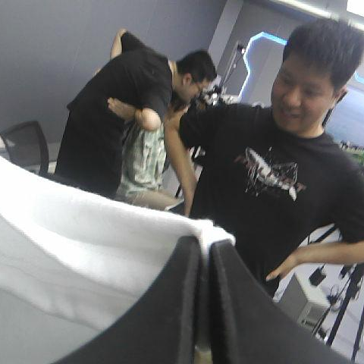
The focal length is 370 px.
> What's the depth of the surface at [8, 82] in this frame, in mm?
That's 2619 mm.
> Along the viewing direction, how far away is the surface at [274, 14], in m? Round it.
Roughly 4.76 m.
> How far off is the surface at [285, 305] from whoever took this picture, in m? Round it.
The camera is 2.71 m from the surface at [285, 305].
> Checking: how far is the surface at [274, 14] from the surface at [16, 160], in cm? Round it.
Estimated: 398 cm.
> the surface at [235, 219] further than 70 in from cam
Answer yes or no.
no
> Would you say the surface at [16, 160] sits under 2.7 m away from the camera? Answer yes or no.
yes
